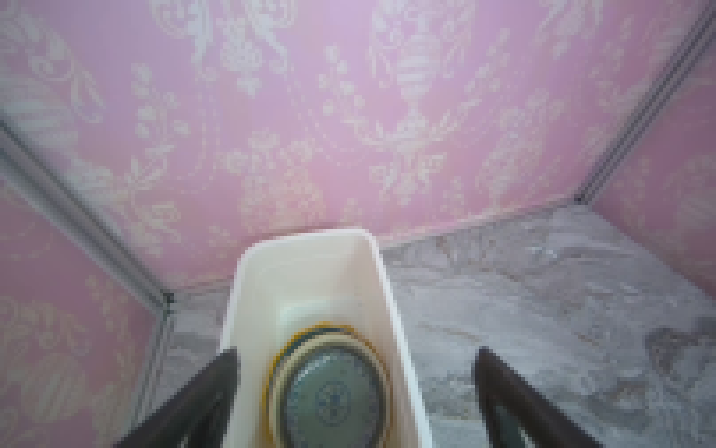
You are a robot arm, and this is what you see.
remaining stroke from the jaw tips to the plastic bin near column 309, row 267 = 0.330 meters.
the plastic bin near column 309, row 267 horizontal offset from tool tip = Left by 0.086 meters.
